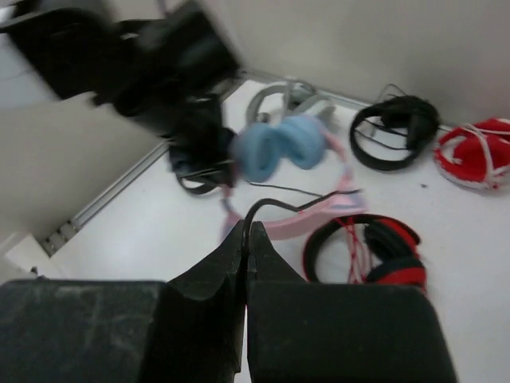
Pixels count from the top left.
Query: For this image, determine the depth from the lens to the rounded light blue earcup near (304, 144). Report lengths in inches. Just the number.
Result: 17.1
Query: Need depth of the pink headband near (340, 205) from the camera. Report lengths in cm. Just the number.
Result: 35.6
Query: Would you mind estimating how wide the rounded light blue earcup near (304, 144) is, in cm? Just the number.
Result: 6.4
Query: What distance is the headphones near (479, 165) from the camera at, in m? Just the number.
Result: 0.542
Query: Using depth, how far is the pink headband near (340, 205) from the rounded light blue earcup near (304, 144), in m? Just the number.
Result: 0.116
